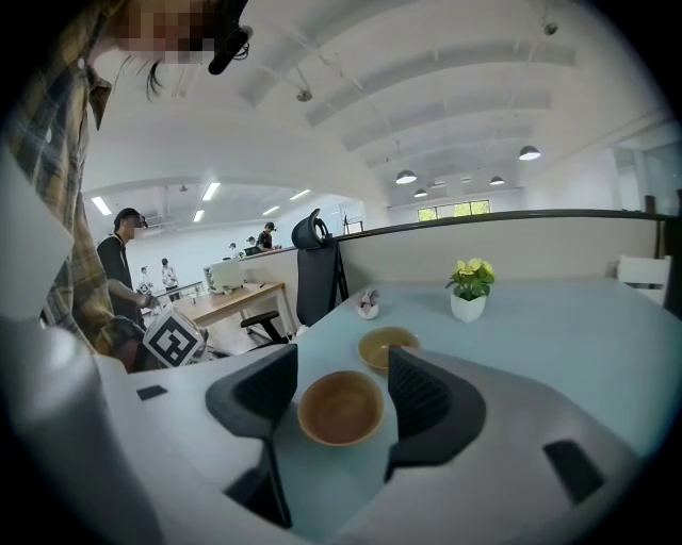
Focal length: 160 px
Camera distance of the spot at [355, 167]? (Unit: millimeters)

4347mm

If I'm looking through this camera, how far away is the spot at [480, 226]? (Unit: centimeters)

48.2cm

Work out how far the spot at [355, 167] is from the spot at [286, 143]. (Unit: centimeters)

237.4cm

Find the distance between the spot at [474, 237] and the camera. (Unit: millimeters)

504mm

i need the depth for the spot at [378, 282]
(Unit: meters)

0.773m

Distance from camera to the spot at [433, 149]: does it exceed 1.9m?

yep

